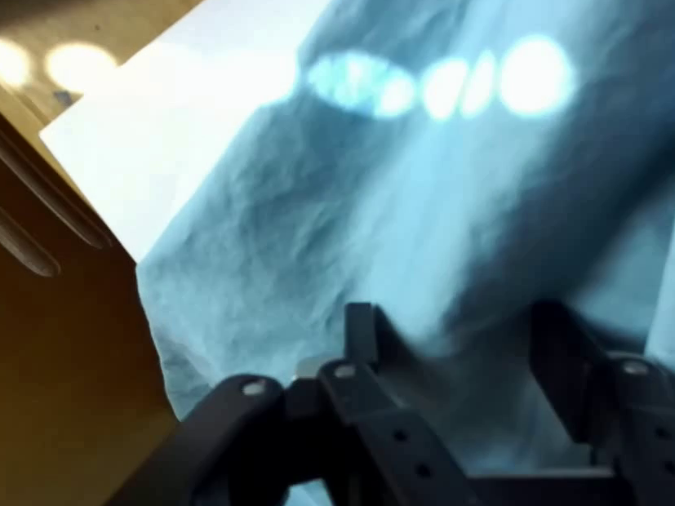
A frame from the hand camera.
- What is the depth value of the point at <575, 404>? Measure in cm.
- 13.6cm
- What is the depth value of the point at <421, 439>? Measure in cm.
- 9.5cm
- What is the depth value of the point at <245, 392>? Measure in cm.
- 11.6cm
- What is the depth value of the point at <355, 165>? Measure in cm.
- 15.5cm
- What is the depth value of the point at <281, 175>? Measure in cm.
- 16.0cm
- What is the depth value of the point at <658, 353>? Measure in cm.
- 11.9cm
